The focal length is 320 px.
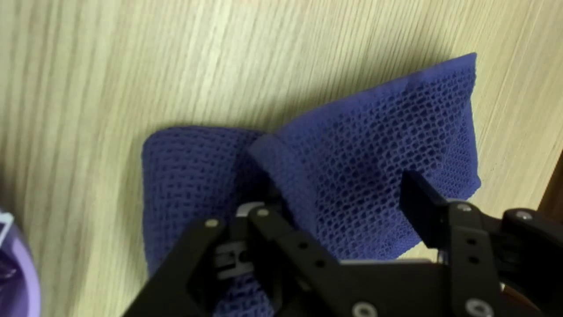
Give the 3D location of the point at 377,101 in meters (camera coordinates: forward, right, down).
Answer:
(0.180, 0.052, -0.030)

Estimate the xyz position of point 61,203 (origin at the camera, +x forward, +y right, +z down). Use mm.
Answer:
(142, -99, 22)

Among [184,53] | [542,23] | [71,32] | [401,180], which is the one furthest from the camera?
[542,23]

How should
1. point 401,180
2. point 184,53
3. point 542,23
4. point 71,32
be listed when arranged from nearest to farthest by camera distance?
1. point 71,32
2. point 184,53
3. point 401,180
4. point 542,23

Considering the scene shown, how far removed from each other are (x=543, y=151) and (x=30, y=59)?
474 millimetres

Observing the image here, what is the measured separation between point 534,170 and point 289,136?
367mm

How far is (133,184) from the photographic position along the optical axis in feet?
0.509

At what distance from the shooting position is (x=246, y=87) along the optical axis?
17.0 cm

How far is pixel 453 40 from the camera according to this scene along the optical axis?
24.1 centimetres

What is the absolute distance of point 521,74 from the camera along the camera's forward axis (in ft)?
0.990

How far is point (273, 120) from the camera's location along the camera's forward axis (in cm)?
18.4

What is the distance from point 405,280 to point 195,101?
0.121 m

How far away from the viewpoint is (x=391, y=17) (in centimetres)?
20.5

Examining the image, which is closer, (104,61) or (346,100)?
(104,61)

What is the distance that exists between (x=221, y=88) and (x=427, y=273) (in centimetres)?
12.3

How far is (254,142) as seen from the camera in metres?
0.149

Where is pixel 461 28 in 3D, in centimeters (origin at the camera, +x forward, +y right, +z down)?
(24.1, 13.3, -9.5)

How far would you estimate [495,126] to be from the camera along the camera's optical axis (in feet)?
1.001

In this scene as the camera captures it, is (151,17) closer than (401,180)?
Yes

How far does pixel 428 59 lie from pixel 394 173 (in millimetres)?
105

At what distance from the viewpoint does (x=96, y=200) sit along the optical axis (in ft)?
0.487

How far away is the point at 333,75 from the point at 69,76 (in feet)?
0.443

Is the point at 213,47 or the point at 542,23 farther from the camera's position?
the point at 542,23
